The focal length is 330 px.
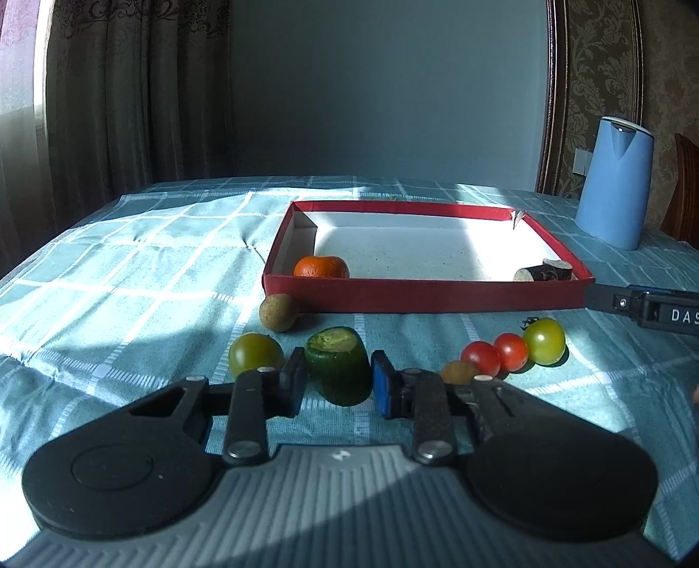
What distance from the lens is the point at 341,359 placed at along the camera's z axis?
0.133 metres

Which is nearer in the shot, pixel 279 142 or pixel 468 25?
pixel 468 25

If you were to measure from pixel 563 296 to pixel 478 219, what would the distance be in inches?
7.31

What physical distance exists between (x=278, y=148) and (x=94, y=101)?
773mm

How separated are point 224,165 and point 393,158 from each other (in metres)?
0.710

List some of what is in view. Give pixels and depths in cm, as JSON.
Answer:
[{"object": "red tray", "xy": [419, 295], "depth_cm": 24.8}, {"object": "green cucumber stub", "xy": [338, 372], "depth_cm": 13.3}, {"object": "checked tablecloth", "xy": [130, 271], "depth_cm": 30.3}]

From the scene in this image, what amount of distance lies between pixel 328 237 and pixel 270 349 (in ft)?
0.717

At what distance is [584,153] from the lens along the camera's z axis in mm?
818

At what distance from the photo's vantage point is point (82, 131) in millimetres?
627

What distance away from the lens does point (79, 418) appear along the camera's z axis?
14.0 cm

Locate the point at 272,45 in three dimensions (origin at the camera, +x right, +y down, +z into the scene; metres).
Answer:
(-0.277, -0.935, 1.047)

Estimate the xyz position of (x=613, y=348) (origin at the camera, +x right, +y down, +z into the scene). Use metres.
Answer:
(0.240, 0.063, 0.209)

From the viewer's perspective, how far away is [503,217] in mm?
411

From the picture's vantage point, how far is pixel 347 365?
13.3cm

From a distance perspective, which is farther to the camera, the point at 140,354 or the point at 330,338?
the point at 140,354

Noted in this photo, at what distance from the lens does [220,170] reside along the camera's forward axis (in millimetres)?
1262

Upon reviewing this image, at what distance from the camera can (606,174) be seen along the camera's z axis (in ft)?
1.353

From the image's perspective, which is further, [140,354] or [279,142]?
[279,142]
